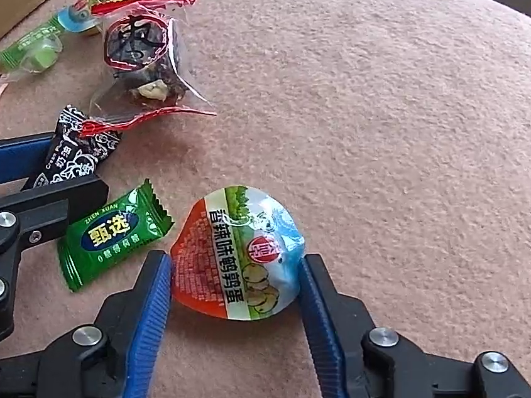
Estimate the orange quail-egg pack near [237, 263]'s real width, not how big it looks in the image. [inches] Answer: About 1.6 inches.
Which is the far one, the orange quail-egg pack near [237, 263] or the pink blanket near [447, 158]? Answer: The pink blanket is farther.
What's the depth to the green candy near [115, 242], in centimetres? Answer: 13.2 centimetres.
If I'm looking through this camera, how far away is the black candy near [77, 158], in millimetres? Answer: Looks like 148 millimetres.
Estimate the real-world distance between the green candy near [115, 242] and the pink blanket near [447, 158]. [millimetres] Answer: I'd say 131 millimetres.
